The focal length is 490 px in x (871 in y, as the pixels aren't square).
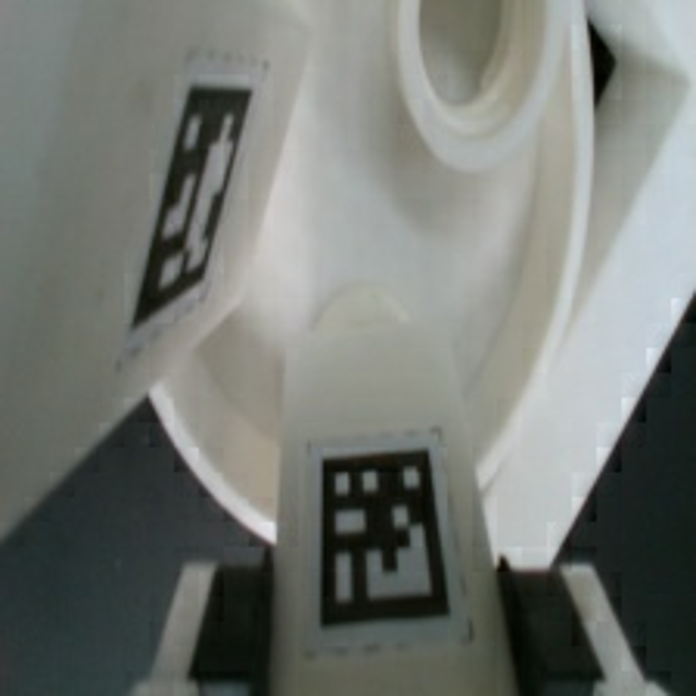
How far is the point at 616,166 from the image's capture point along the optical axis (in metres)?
0.116

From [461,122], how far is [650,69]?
0.045 metres

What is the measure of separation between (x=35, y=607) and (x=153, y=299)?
0.400ft

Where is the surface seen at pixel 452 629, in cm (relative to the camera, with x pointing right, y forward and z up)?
(1.4, 6.9, -2.3)

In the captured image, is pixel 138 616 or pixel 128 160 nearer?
pixel 128 160

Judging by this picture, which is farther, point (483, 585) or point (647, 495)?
point (647, 495)

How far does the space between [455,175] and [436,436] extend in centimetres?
4.8

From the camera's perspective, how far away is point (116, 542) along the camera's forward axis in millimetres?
151

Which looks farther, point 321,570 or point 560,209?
point 560,209

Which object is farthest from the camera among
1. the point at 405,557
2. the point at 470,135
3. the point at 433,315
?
the point at 433,315

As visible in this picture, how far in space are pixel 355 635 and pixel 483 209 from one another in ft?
0.242

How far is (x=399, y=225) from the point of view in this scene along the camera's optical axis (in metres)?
0.127

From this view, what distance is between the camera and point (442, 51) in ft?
0.389

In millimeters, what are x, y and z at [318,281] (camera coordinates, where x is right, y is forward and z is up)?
(-9, 130, 9)

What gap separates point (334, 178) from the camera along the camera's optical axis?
0.408ft

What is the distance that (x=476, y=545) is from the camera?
2.95 inches

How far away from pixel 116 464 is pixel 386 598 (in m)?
0.104

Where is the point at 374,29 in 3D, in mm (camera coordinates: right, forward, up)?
(5, 117, 42)

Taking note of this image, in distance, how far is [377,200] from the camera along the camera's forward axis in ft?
0.412

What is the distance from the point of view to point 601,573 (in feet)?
0.529

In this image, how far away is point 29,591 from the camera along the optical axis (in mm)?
153

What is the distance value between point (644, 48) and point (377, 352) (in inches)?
2.80

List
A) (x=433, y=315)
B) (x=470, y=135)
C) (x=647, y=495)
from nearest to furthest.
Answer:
(x=470, y=135), (x=433, y=315), (x=647, y=495)
